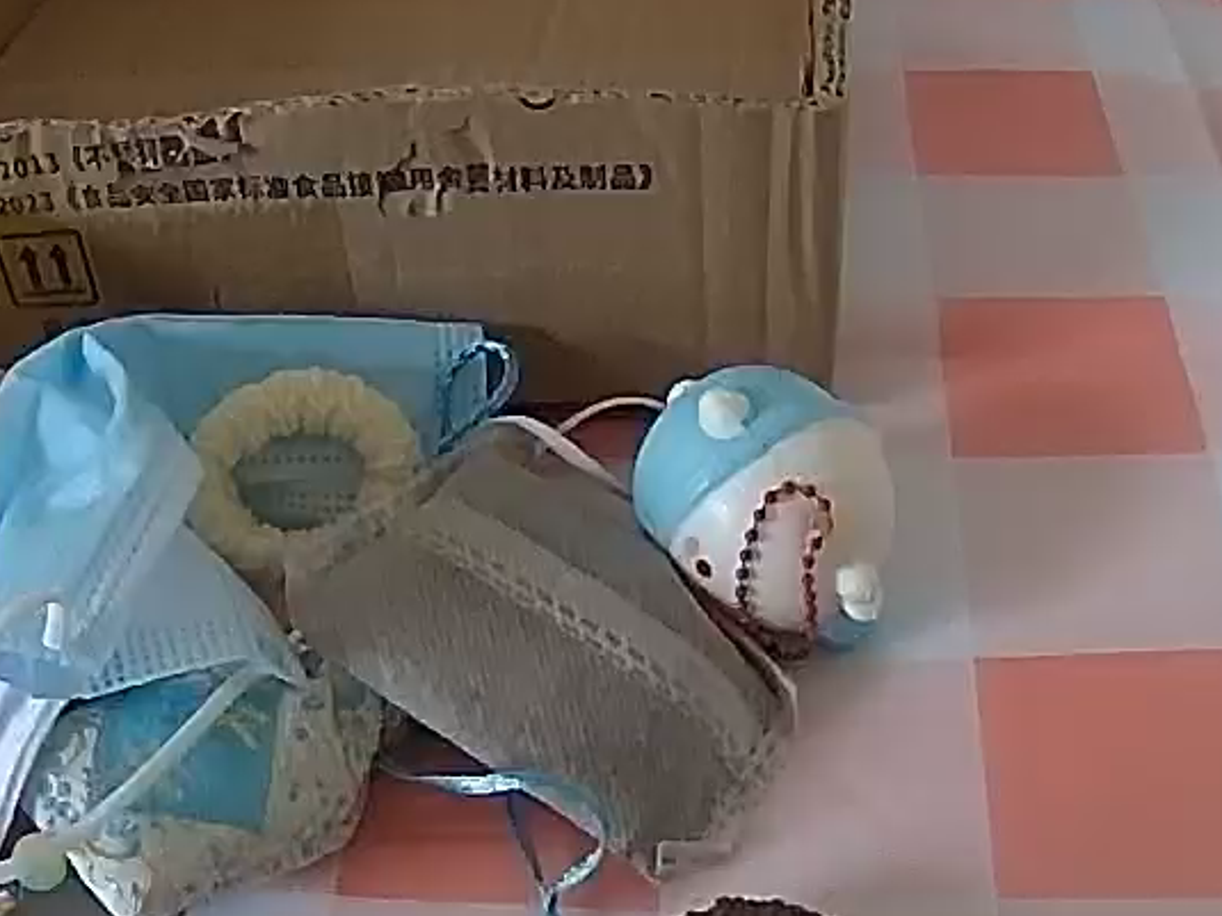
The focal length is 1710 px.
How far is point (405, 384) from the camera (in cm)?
32.4
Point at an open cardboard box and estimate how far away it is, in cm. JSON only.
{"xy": [382, 211], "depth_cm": 32.1}
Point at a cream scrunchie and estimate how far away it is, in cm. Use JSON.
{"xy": [302, 473], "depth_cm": 31.7}
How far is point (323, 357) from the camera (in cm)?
32.1
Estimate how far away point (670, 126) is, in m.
0.306
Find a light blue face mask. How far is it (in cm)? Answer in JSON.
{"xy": [108, 508], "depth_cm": 26.2}
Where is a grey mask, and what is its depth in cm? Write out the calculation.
Location: (565, 668)
Edges: (388, 502), (762, 785)
Size in the image = √((762 − 388)² + (785 − 502)²) = 469 px
True size ≈ 8.4 cm
Distance from the camera = focal length × true size ÷ size in the image = 1710 × 8.4 ÷ 469 = 30.6 cm
